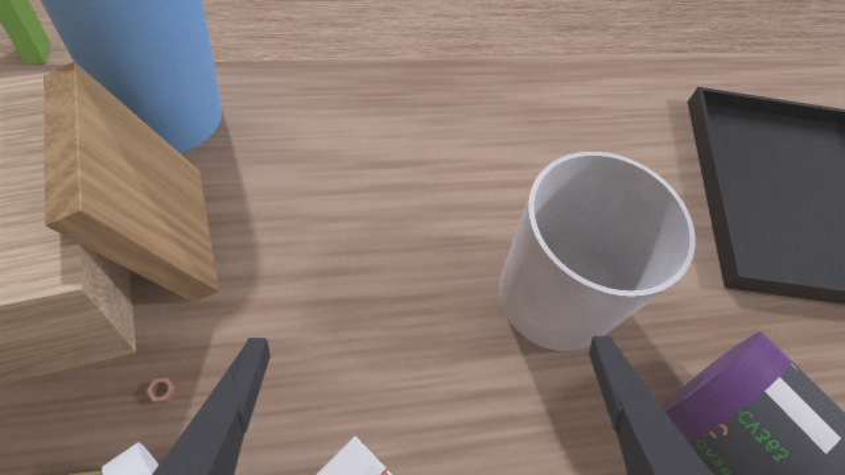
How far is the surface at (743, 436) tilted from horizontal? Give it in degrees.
50
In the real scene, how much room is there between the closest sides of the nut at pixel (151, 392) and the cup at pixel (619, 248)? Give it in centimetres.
15.6
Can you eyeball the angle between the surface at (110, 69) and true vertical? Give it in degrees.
2
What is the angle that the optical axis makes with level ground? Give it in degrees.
58
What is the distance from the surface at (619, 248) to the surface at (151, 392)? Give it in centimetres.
22.6
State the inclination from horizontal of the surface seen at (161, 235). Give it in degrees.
68
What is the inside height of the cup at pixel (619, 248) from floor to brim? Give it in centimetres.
6.6
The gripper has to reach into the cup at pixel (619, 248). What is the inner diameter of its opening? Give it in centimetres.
6.5
